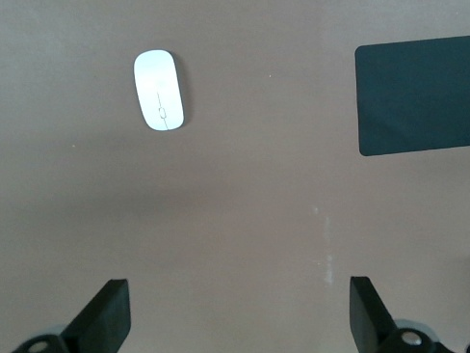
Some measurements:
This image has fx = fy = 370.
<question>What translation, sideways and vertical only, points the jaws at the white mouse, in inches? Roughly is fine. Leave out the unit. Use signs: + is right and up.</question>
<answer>(-6, +4)</answer>
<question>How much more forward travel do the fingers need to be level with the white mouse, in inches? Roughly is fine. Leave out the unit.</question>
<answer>15</answer>
